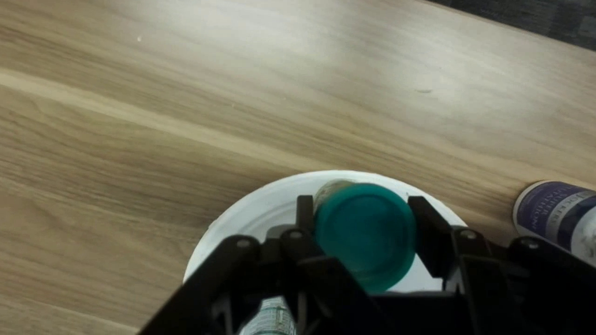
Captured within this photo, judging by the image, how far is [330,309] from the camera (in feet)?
0.268

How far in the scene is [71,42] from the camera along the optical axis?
22.8 centimetres

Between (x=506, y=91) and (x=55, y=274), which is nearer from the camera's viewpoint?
(x=506, y=91)

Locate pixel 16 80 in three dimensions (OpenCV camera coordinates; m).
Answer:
(-0.192, -0.061, 0.232)

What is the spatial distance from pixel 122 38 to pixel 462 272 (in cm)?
23.9

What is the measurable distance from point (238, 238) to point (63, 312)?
0.756 ft

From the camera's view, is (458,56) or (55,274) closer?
(458,56)

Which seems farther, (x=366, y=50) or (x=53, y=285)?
(x=53, y=285)

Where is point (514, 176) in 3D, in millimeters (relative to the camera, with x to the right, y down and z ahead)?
(149, 4, 236)

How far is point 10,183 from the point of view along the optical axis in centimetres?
24.4

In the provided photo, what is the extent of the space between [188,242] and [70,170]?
97mm

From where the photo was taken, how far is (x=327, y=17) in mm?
222

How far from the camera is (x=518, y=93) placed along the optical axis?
0.746 feet

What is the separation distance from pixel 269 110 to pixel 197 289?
156 millimetres

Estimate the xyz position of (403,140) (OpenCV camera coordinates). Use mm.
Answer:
(71, -20, 234)

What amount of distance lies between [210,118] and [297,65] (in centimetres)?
6.9

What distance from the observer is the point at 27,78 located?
0.761 feet

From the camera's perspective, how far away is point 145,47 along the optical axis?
227 millimetres

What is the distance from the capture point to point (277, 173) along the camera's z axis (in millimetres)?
239

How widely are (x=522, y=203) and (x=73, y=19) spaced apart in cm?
32.3

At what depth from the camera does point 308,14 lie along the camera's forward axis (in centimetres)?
22.2
